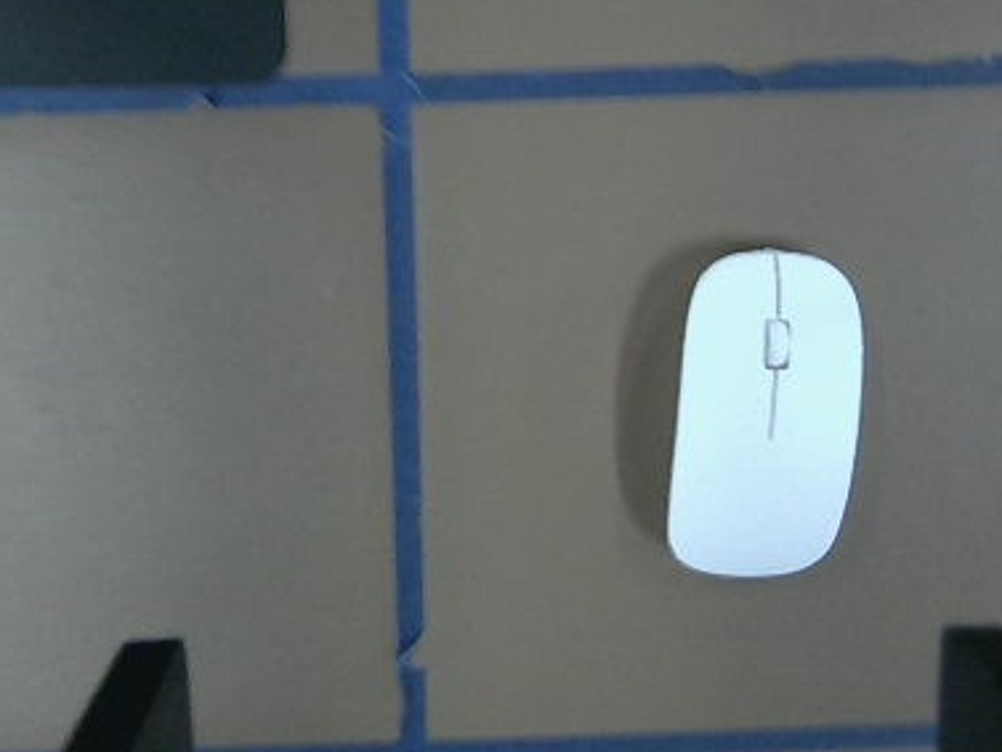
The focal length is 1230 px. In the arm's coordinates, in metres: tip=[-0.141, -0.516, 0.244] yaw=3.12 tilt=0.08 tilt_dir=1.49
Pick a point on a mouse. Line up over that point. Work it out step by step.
Mouse: at (769, 370)
Where the gripper would land: (507, 267)
Gap right in the picture ≈ 0.084 m
Gap up in the picture ≈ -0.031 m
Picture right, in the arm's axes = (cos(yaw), sin(yaw)) = (cos(3.12), sin(3.12)) = (-1.000, 0.022)
Picture up, in the arm's axes = (-sin(yaw), cos(yaw)) = (-0.022, -1.000)
Move = gap right · picture right + gap up · picture up = 0.084 · (-1.000, 0.022) + (-0.031) · (-0.022, -1.000) = (-0.083, 0.033) m
New position = tip + move = (-0.141, -0.516) + (-0.083, 0.033) = (-0.224, -0.483) m
Length of the move = √((-0.083)² + 0.033²) = 0.089 m
Lined up already (within 0.02 m)? 0.089 ≥ 0.02, so no
